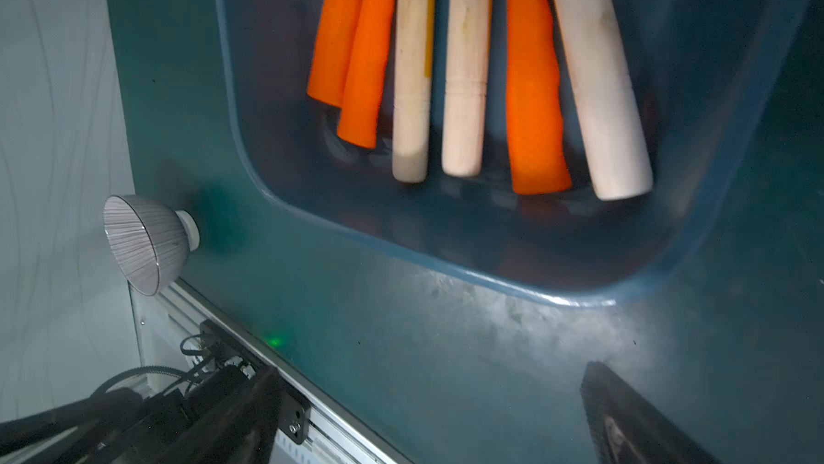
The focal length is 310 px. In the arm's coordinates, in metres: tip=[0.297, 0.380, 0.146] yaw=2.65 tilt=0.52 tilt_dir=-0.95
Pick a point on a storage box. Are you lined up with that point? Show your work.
Storage box: pixel (455, 266)
Spot straight below the gripper: (512, 249)
Offset right in the picture ≈ -0.013 m
Offset up in the picture ≈ 0.014 m, after correcting for the viewing angle (in raw pixels, the point is below the landing spot)
Picture right, in the arm's axes = (cos(yaw), sin(yaw)) = (cos(2.65), sin(2.65)) = (-0.882, 0.472)
Picture up, in the arm's axes = (-sin(yaw), cos(yaw)) = (-0.472, -0.882)
Move = offset right × picture right + offset up × picture up = -0.013 × (-0.882, 0.472) + 0.014 × (-0.472, -0.882) = (0.005, -0.018) m
Goal = tip + move = (0.297, 0.380) + (0.005, -0.018) = (0.302, 0.362) m
Length of the move = √(0.005² + (-0.018)²) = 0.019 m
Lined up (within 0.02 m)? 0.019 < 0.02, so yes
